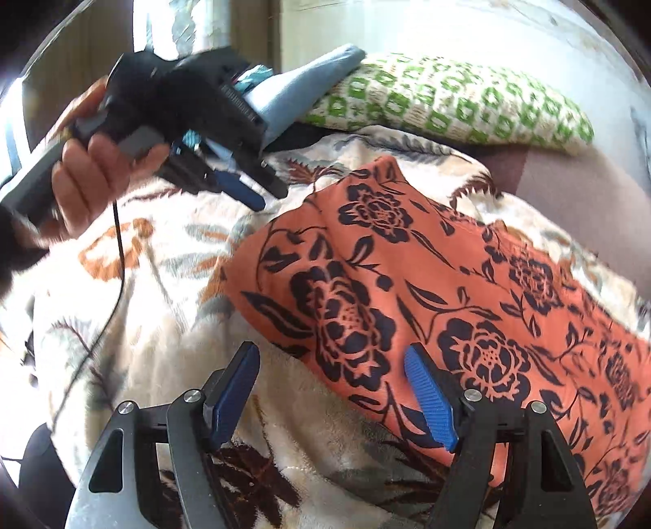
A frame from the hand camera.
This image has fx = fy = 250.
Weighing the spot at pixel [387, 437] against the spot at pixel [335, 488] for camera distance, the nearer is the spot at pixel [335, 488].
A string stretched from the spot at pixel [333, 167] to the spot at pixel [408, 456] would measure 0.375 m.
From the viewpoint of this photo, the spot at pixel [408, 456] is 0.131 m away.
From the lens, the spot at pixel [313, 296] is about 0.160 m away.
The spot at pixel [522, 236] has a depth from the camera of 0.294 m.
